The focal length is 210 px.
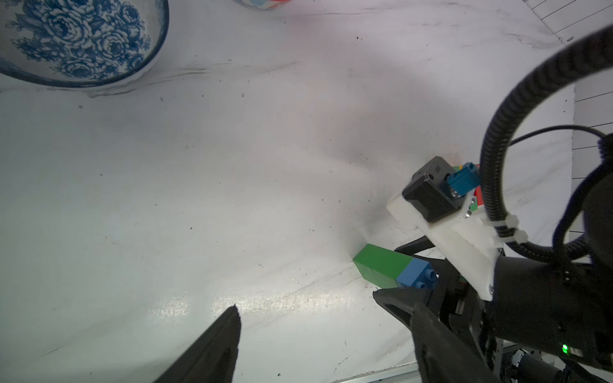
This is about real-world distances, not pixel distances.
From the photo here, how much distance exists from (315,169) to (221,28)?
0.168m

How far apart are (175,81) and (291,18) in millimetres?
147

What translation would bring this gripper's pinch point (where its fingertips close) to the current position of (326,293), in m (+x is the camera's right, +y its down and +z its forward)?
(0.011, 0.066, 0.169)

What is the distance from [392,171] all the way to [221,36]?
0.848 ft

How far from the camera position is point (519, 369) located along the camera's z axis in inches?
16.26

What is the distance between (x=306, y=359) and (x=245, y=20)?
0.361 metres

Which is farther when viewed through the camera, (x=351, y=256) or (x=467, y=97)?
(x=467, y=97)

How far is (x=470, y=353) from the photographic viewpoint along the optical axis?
0.064 meters

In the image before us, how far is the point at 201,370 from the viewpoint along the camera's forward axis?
0.240 feet

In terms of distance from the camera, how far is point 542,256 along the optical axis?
0.470ft

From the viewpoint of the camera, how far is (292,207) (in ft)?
0.813

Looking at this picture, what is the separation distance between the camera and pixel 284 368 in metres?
0.241

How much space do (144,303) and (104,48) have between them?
199 mm

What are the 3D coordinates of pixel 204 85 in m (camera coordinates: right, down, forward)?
(-0.111, -0.099, 0.211)

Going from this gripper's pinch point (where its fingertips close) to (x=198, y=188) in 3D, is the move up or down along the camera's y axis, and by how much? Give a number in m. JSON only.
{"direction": "up", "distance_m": 0.054}

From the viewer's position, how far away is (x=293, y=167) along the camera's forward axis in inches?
9.82

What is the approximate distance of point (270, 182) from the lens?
0.779ft

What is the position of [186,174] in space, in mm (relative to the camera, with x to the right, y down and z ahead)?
(-124, -16, 204)

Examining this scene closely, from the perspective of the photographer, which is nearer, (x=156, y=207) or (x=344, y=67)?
(x=156, y=207)

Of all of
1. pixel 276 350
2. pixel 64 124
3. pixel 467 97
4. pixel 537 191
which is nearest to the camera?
pixel 64 124

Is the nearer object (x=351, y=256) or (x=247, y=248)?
(x=247, y=248)

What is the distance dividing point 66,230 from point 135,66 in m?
0.133

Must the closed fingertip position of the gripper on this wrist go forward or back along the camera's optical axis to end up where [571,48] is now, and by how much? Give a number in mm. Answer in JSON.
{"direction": "back", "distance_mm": 31}

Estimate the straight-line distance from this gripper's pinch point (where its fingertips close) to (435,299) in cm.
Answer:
12.1

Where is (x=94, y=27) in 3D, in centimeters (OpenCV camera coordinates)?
(-17.3, -12.0, 16.7)

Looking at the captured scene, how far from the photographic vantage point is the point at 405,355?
31.8 centimetres

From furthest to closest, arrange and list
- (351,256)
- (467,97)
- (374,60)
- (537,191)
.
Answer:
(537,191) → (467,97) → (374,60) → (351,256)
